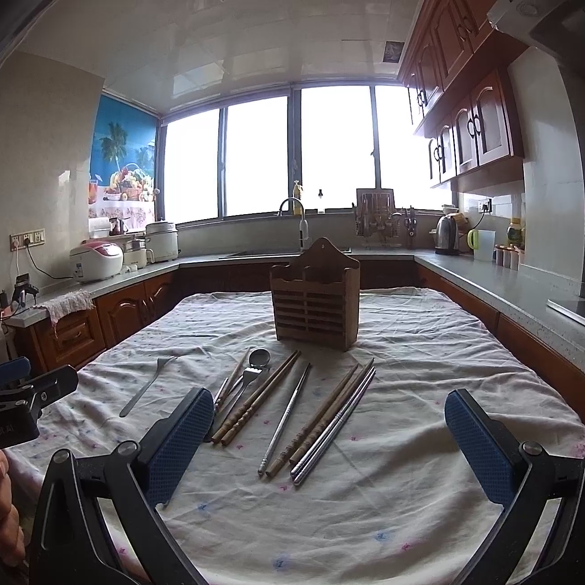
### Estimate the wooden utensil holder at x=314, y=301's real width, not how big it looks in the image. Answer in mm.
158 mm

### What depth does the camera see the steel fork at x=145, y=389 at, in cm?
33.0 cm

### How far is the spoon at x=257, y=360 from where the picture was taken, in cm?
42.3 cm

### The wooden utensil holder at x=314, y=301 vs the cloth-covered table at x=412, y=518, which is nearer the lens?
the cloth-covered table

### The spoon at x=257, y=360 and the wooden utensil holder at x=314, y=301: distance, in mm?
136 mm

